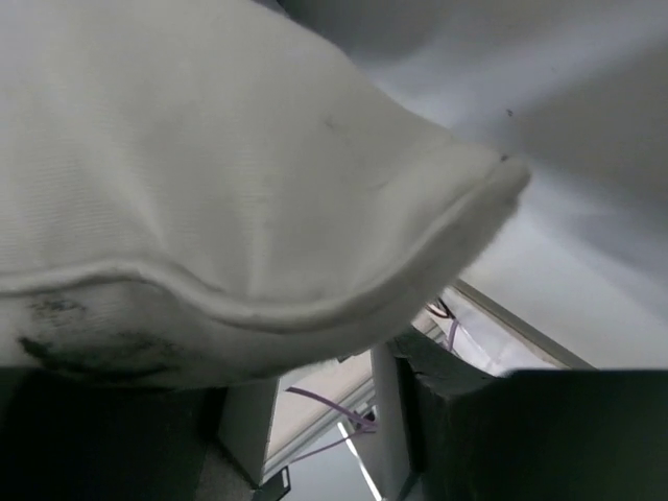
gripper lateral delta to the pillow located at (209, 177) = left: 0.014 m
